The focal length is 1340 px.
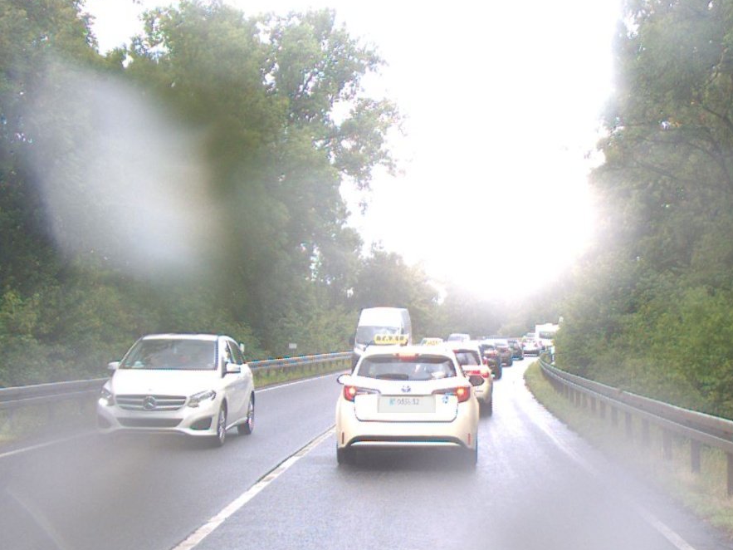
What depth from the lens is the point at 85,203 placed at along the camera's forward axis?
107ft

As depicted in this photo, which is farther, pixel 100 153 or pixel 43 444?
pixel 100 153

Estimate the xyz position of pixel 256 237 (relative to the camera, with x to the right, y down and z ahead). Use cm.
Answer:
(-445, -145, 5523)

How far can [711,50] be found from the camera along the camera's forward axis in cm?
1983

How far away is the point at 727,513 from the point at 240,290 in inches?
1870

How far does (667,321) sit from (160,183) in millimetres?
22800

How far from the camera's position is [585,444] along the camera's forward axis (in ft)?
65.9

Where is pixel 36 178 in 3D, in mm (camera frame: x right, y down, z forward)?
(-7995, -2219, 33314)

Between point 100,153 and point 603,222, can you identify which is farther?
point 603,222

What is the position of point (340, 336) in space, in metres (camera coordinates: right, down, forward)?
(-1.51, 3.42, 78.93)

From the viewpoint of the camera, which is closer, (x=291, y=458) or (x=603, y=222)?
(x=291, y=458)

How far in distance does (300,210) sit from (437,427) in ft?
146

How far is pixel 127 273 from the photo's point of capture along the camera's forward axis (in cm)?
4632

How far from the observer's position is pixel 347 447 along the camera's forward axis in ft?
52.1

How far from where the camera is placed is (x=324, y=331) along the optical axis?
7587 centimetres

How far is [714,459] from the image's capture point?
15710mm

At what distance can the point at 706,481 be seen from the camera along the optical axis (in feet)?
45.5

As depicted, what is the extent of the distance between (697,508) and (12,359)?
68.8 feet

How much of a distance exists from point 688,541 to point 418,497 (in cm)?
368

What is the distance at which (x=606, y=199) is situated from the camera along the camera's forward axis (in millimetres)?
45787

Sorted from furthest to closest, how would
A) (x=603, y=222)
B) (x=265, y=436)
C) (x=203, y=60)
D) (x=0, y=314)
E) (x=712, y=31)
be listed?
1. (x=203, y=60)
2. (x=603, y=222)
3. (x=0, y=314)
4. (x=265, y=436)
5. (x=712, y=31)

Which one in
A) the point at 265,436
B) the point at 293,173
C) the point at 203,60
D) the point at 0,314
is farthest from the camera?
the point at 203,60

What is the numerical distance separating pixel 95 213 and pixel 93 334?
19.2 ft
